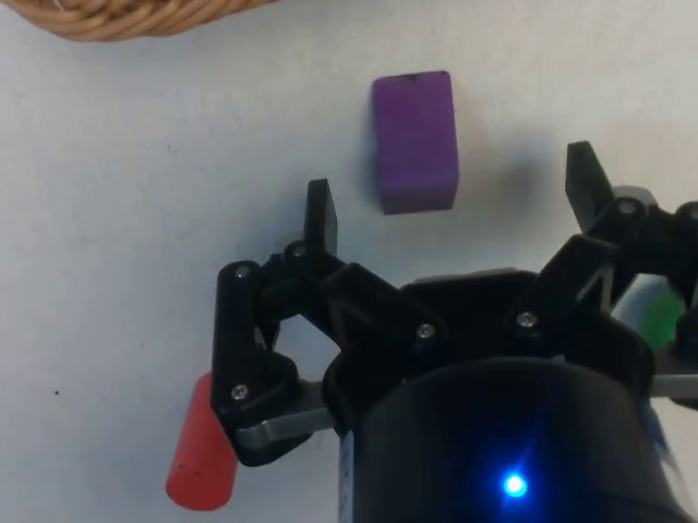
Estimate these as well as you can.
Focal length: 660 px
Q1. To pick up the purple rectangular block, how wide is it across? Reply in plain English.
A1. My estimate is 2.8cm.

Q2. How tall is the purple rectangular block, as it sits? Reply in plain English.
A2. It stands 3.4cm high.

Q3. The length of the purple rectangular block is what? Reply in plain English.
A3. around 5.1cm

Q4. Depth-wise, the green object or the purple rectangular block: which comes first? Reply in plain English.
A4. Looks like the purple rectangular block.

